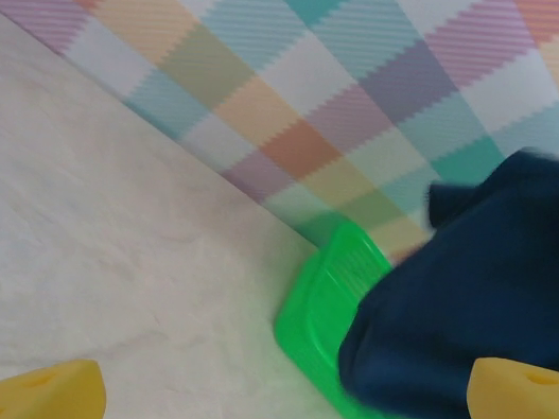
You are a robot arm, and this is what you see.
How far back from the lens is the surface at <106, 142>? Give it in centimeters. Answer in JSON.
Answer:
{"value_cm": 51.7}
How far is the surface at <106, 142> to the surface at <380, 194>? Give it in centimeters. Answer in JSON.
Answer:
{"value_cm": 40.7}
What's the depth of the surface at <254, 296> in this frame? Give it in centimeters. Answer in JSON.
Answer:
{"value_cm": 60.3}
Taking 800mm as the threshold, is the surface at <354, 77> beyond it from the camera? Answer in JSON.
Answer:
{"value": false}
